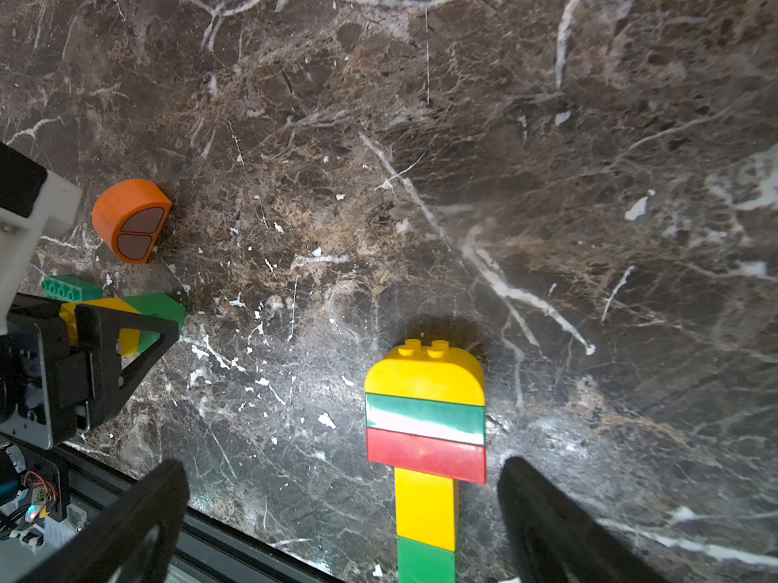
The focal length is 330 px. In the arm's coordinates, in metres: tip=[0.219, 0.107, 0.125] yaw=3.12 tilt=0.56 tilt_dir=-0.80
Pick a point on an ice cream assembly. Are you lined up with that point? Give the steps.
Ice cream assembly: pixel (426, 429)
Spot straight below the gripper: (412, 379)
Gap right in the image: about 0.008 m
Gap up in the image: about -0.025 m
Image right, in the arm's axes = (cos(yaw), sin(yaw)) = (cos(3.12), sin(3.12)) = (-1.000, 0.022)
Image up, in the arm's axes = (-sin(yaw), cos(yaw)) = (-0.022, -1.000)
Move = gap right * image right + gap up * image up = 0.008 * (-1.000, 0.022) + (-0.025) * (-0.022, -1.000) = (-0.007, 0.025) m
Goal = tip + move = (0.219, 0.107) + (-0.007, 0.025) = (0.212, 0.132) m
Length of the move = sqrt((-0.007)^2 + 0.025^2) = 0.026 m
Lined up (within 0.02 m)? 0.026 >= 0.02, so no
